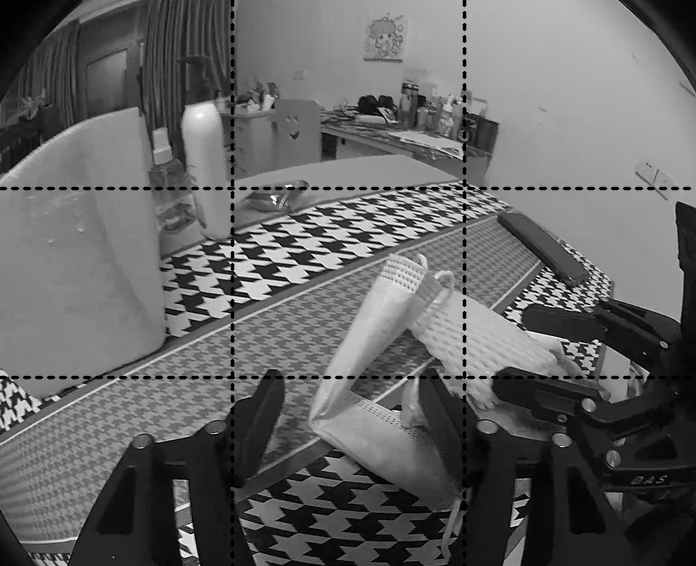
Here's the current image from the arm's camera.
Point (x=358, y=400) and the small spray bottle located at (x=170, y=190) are 297 mm apart.
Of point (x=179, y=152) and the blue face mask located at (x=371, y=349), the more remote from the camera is point (x=179, y=152).
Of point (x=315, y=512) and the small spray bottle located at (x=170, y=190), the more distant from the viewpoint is the small spray bottle located at (x=170, y=190).
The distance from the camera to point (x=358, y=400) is 145 mm.
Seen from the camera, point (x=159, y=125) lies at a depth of 2264 mm.
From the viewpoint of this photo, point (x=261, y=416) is 83 mm away.
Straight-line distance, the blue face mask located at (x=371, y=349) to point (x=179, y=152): 3394 mm.
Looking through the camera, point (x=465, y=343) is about 142 mm away.
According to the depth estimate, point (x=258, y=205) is 312 mm from the camera.
